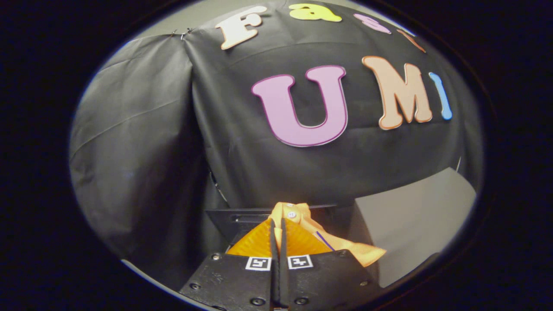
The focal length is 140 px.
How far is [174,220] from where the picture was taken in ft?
1.085

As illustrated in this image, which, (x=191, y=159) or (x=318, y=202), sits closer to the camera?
(x=191, y=159)

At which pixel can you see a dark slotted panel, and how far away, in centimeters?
(242, 220), 33.2 centimeters

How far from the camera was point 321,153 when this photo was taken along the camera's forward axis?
1.608ft

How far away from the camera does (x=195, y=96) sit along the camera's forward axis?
396 mm

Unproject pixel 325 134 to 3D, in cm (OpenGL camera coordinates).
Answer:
(15.4, 10.5, -45.6)

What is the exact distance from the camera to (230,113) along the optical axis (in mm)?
466

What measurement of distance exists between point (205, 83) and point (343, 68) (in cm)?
48.5

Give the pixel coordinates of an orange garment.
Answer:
[302,216]

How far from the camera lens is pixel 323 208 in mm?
287

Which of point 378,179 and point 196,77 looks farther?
point 378,179

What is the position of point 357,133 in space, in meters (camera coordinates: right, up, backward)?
(0.265, 0.110, -0.426)

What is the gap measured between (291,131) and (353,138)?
0.718 feet

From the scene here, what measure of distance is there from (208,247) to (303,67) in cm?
84.5

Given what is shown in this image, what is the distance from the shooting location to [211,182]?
50.9 cm

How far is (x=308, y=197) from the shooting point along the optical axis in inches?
22.25

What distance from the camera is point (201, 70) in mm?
370

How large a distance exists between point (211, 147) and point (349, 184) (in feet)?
1.829
